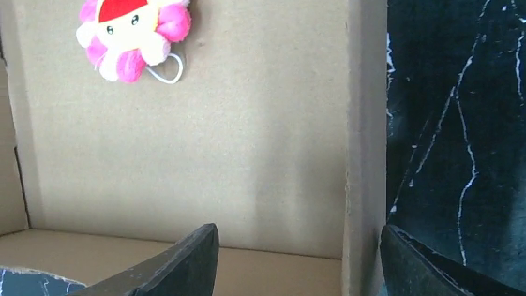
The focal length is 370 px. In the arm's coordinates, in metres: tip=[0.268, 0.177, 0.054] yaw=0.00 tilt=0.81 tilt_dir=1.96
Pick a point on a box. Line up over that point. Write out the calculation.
Box: pixel (263, 146)
Where the gripper would land: (327, 214)
Error right in the image ≈ -0.035 m
Error up in the image ≈ 0.033 m
Image right, in the arm's axes = (cos(yaw), sin(yaw)) = (cos(0.00), sin(0.00)) = (1.000, 0.000)
Image up, in the arm's axes = (-sin(yaw), cos(yaw)) = (0.000, 1.000)
Move = error right × image right + error up × image up = -0.035 × (1.000, 0.000) + 0.033 × (0.000, 1.000) = (-0.035, 0.033) m
Target = tip + move = (0.268, 0.177) + (-0.035, 0.033) = (0.233, 0.210) m
Length of the move = √((-0.035)² + 0.033²) = 0.048 m
Lined up already (within 0.02 m)? 0.048 ≥ 0.02, so no
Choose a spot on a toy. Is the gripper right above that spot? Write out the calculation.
Toy: pixel (135, 13)
Where the gripper would land: (327, 214)
Error right in the image ≈ -0.091 m
Error up in the image ≈ 0.099 m
Image right, in the arm's axes = (cos(yaw), sin(yaw)) = (cos(0.00), sin(0.00)) = (1.000, 0.000)
Image up, in the arm's axes = (-sin(yaw), cos(yaw)) = (0.000, 1.000)
Move = error right × image right + error up × image up = -0.091 × (1.000, 0.000) + 0.099 × (0.000, 1.000) = (-0.091, 0.099) m
Target = tip + move = (0.268, 0.177) + (-0.091, 0.099) = (0.177, 0.276) m
Length of the move = √((-0.091)² + 0.099²) = 0.134 m
Lined up (within 0.02 m)? 0.134 ≥ 0.02, so no
